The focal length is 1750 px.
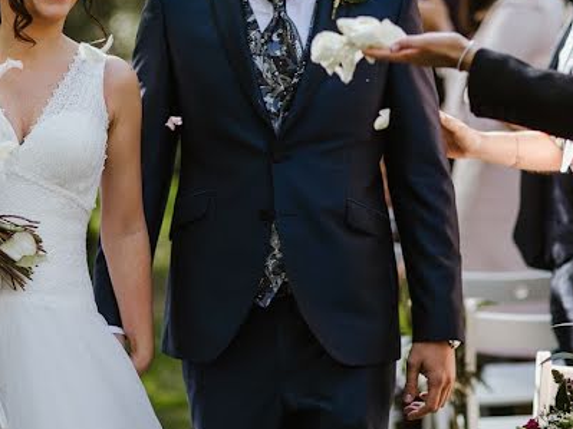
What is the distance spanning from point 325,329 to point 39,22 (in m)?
1.06

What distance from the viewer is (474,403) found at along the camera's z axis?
6.08 metres

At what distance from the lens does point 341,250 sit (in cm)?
455

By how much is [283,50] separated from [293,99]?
5.6 inches

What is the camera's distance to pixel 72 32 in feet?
44.2

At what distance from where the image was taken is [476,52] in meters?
3.64

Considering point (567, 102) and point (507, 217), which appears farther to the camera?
point (507, 217)

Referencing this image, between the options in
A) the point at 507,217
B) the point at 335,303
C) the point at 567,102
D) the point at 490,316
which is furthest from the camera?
the point at 507,217

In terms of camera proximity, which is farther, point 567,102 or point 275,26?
point 275,26

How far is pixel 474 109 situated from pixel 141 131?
1.20 meters

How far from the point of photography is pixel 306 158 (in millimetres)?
4540

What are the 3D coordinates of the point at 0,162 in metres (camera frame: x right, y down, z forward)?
(-0.67, -0.12, 4.10)

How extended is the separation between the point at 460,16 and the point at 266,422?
12.5 ft

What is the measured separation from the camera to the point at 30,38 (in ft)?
14.2

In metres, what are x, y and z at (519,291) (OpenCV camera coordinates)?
(0.79, 0.26, 6.05)

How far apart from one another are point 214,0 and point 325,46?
3.82 ft

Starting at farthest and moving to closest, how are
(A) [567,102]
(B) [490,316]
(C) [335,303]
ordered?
(B) [490,316] > (C) [335,303] > (A) [567,102]

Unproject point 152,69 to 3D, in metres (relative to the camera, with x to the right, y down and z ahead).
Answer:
(-0.36, -0.39, 4.66)

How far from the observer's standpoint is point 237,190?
456 cm

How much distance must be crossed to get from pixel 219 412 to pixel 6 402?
0.74m

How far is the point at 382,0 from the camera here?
181 inches

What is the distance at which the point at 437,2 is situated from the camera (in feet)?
26.7

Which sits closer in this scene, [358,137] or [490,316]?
[358,137]
